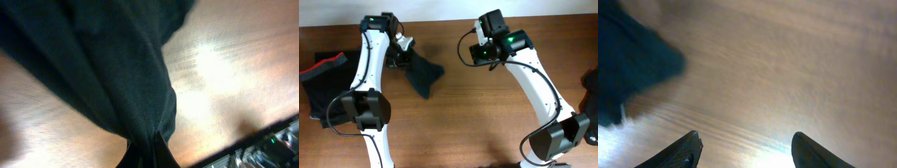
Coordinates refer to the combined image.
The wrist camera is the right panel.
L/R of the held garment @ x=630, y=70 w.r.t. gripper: left
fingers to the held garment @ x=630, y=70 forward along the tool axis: 22.3 cm
